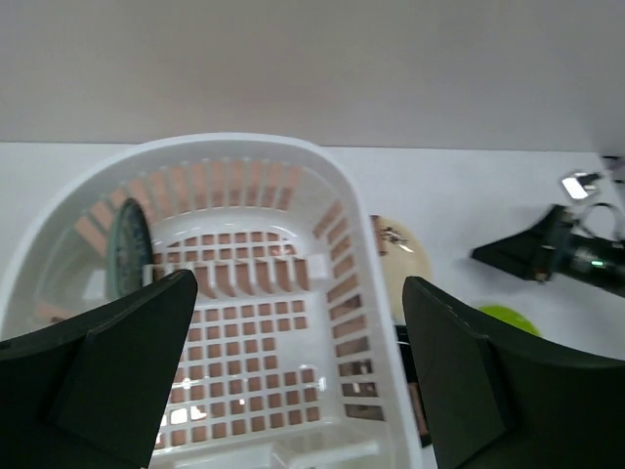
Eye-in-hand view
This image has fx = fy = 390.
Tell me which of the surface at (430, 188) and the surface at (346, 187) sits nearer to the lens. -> surface at (346, 187)
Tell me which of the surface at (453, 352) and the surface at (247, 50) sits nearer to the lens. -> surface at (453, 352)
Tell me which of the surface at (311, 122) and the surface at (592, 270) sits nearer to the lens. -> surface at (592, 270)
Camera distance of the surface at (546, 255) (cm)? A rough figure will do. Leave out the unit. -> 47
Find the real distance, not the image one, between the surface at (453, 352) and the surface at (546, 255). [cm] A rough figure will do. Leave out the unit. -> 45
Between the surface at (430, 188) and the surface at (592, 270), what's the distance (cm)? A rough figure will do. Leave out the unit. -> 26
